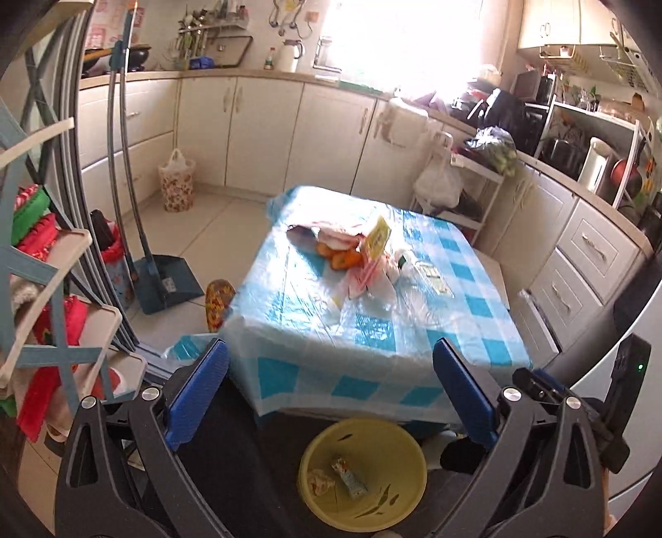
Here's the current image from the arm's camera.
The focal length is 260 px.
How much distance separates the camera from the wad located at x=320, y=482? approximately 0.416 metres
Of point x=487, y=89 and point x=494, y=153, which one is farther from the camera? point x=487, y=89
